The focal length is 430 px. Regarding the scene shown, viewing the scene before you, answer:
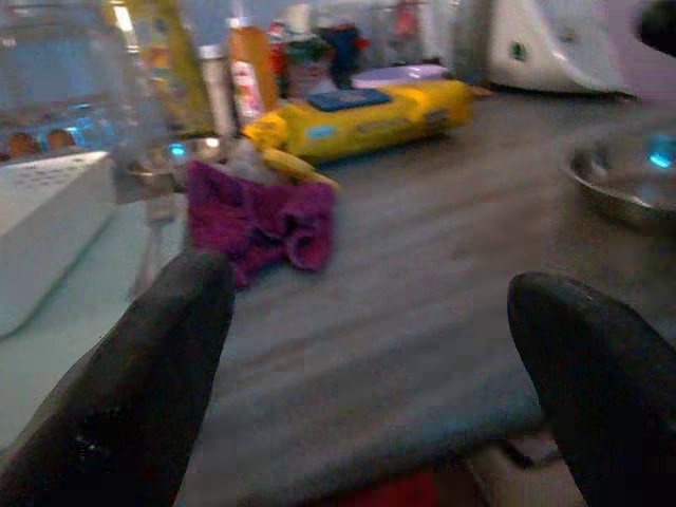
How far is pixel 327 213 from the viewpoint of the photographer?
295 mm

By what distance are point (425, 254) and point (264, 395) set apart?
13.4 cm

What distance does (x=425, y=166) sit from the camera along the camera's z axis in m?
0.40

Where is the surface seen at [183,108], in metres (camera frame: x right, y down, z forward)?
(-0.231, -0.206, 0.593)

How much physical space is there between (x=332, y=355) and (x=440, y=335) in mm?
53

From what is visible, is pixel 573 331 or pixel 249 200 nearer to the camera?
pixel 573 331

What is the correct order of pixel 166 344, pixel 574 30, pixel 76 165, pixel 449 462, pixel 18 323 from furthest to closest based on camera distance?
pixel 574 30 > pixel 76 165 > pixel 18 323 > pixel 449 462 > pixel 166 344

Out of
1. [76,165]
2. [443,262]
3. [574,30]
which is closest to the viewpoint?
[443,262]

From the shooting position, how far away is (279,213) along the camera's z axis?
285 mm

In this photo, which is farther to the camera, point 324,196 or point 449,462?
point 324,196

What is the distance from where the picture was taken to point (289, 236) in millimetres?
276

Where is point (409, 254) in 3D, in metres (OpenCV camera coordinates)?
(0.040, 0.000, 0.269)

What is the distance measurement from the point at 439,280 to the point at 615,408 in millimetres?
179

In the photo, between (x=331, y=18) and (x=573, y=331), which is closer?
(x=573, y=331)

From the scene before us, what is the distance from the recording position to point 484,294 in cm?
22.6

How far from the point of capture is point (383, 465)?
157 millimetres

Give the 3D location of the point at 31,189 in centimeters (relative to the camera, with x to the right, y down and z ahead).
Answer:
(-22.8, -4.6, 30.1)

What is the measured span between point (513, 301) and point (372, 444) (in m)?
0.09

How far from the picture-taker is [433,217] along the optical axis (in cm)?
31.0

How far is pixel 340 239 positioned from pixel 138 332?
0.24 meters

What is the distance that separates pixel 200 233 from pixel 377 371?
0.15 meters

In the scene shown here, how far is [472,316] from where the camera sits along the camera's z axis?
21.2cm

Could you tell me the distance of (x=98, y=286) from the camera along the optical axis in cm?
23.8
